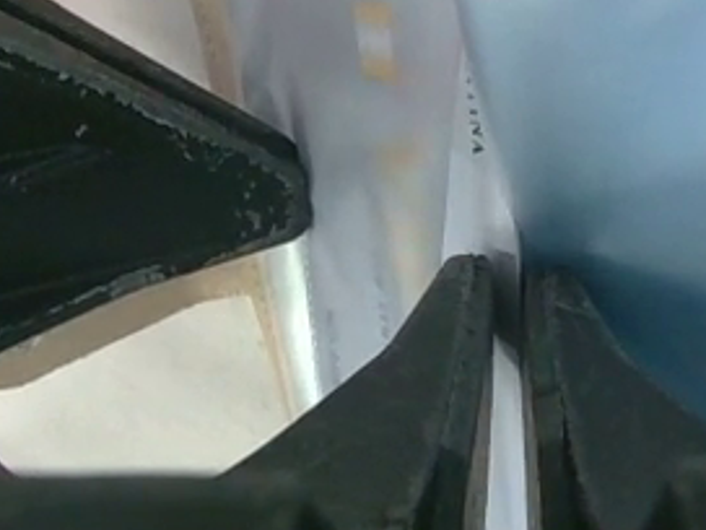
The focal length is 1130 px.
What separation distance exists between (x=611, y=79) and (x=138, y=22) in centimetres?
13.1

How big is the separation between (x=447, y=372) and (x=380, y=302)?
77 millimetres

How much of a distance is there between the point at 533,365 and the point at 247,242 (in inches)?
2.99

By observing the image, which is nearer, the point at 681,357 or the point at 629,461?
the point at 629,461

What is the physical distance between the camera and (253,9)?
190 mm

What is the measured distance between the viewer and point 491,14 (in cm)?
13.5

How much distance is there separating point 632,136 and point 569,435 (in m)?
0.047

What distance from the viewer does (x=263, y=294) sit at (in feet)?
0.727

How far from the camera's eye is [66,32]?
0.165 meters

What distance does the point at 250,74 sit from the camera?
196 millimetres

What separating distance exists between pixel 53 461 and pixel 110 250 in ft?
0.702

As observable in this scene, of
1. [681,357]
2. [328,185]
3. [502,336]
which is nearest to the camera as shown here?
[681,357]

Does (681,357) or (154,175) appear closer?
(681,357)

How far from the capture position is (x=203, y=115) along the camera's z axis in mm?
173

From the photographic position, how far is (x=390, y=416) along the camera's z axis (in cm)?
9.3

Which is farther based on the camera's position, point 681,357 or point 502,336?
point 502,336

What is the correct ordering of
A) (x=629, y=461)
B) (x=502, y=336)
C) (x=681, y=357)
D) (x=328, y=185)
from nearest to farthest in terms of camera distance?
1. (x=629, y=461)
2. (x=681, y=357)
3. (x=502, y=336)
4. (x=328, y=185)

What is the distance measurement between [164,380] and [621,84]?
18.2 centimetres

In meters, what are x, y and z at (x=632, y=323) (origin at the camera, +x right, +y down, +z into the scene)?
(0.033, 0.007, 0.133)

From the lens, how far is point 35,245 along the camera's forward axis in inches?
6.74

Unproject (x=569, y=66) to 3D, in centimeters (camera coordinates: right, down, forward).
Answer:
(2.5, -2.3, 12.7)

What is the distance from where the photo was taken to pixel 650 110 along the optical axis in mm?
120

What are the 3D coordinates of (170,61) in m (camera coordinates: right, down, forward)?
(-0.035, -0.040, 0.224)
